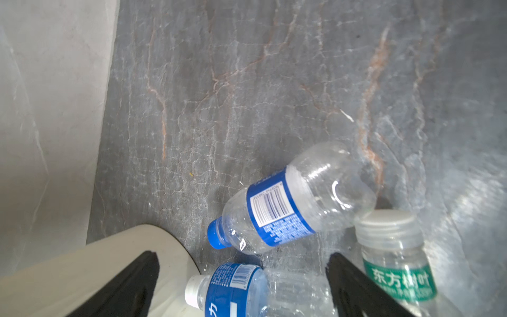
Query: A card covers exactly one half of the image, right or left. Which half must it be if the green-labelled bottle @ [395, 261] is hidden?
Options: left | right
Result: right
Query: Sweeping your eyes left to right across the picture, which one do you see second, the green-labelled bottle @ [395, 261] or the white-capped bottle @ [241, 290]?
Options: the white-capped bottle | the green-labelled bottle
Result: the green-labelled bottle
